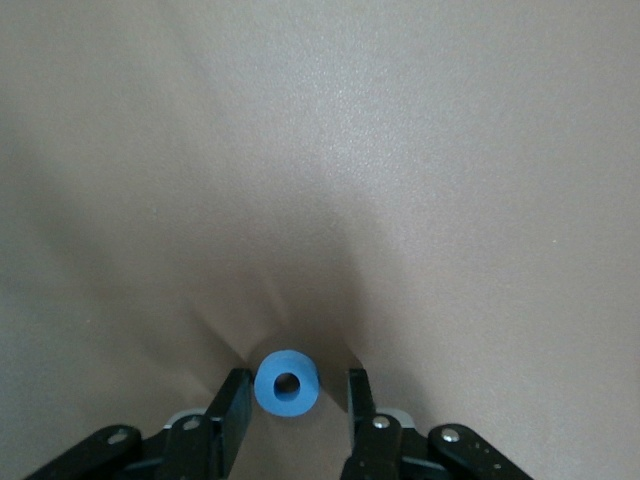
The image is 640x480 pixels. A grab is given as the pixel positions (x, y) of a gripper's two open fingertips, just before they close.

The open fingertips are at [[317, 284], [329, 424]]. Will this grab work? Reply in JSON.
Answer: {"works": false, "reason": "slips"}

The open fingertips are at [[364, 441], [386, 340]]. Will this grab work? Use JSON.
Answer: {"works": false, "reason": "misses"}

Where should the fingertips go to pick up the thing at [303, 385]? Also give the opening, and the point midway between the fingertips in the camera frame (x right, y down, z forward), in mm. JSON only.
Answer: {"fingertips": [[230, 372], [346, 389]], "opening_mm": 47, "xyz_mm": [-14, 54, 153]}

